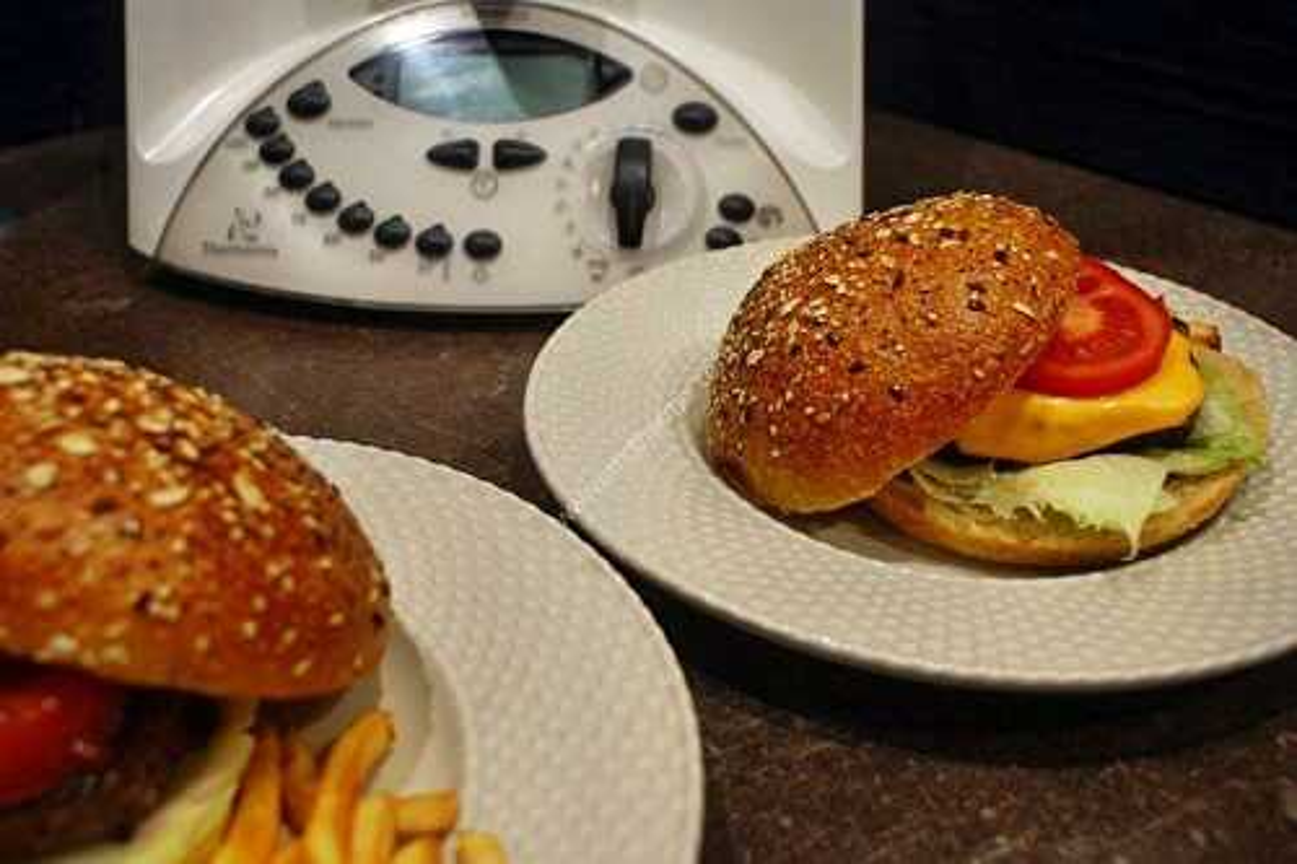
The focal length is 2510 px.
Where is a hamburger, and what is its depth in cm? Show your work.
Location: (981, 390)
Edge pixels: (722, 343), (1261, 442)
Size in the image = sqrt((1261 - 722)^2 + (442 - 343)^2) = 548 px
Physical size ≈ 14.5 cm
Depth = focal length * physical size / size in the image = 2510 * 14.5 / 548 = 66.4 cm
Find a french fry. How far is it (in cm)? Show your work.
Location: (299, 782)
Edge pixels: (294, 735), (299, 831)
Size in the image = sqrt((299 - 294)^2 + (831 - 735)^2) = 96 px
Physical size ≈ 2.1 cm
Depth = focal length * physical size / size in the image = 2510 * 2.1 / 96 = 54.9 cm
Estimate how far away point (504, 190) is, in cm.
76.1
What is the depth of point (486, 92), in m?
0.771
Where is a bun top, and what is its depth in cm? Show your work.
Location: (883, 346)
Edge pixels: (717, 463), (1054, 221)
Size in the image = sqrt((1054 - 717)^2 + (463 - 221)^2) = 415 px
Physical size ≈ 10.9 cm
Depth = focal length * physical size / size in the image = 2510 * 10.9 / 415 = 65.9 cm
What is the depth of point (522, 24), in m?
0.775
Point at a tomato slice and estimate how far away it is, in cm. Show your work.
Location: (1101, 338)
Edge pixels: (1046, 393), (1145, 294)
Size in the image = sqrt((1145 - 1046)^2 + (393 - 294)^2) = 140 px
Physical size ≈ 3.8 cm
Depth = focal length * physical size / size in the image = 2510 * 3.8 / 140 = 68.1 cm
